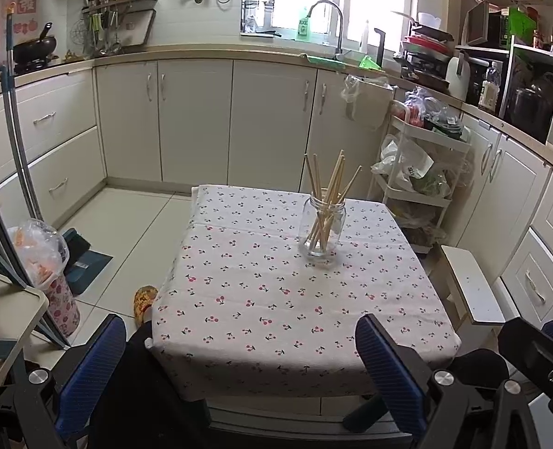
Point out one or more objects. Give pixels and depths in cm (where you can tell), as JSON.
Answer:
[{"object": "bagged bin", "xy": [49, 274], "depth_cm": 59.2}, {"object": "clear glass jar", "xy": [321, 228]}, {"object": "cherry-print cloth", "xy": [264, 306], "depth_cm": 44.1}]

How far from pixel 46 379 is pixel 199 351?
0.326m

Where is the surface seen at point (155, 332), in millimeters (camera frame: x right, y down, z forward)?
(-168, 153, 358)

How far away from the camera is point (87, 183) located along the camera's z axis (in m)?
1.296

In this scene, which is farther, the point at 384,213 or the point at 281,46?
the point at 281,46

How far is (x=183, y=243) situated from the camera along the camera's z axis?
0.541 metres

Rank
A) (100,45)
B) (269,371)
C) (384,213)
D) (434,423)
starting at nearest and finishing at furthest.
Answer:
(434,423) → (269,371) → (384,213) → (100,45)

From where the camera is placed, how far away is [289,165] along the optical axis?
1.396 meters

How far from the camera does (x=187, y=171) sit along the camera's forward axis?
144.6 cm

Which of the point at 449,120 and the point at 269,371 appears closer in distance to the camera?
the point at 269,371

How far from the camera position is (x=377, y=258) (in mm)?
594

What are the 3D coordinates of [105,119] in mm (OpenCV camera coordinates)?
(-901, -587, 1275)

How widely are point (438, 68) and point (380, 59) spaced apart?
35.4cm

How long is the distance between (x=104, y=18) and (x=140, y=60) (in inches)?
27.14

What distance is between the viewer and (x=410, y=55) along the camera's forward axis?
1301 mm

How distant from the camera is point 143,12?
4.334 feet

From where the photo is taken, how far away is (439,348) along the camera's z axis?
15.51 inches

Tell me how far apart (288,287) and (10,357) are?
444 millimetres
